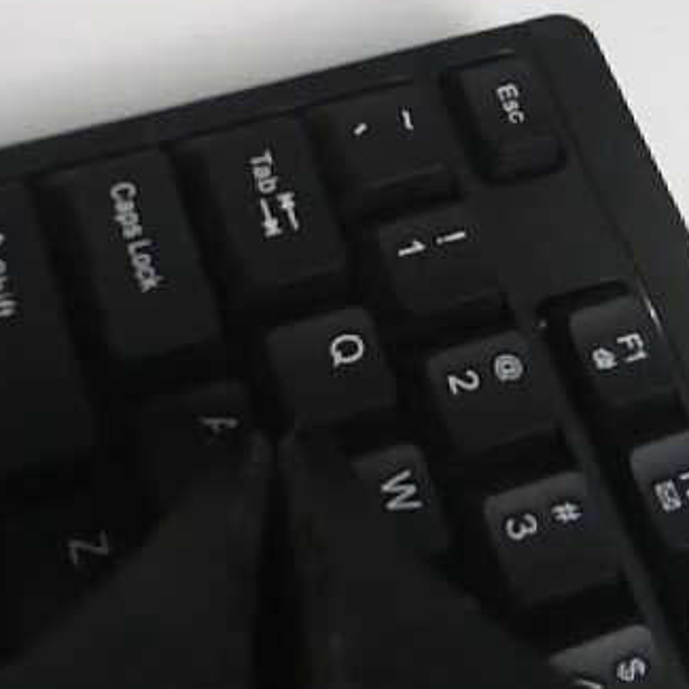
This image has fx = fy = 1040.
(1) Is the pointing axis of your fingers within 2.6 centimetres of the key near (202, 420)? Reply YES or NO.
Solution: YES
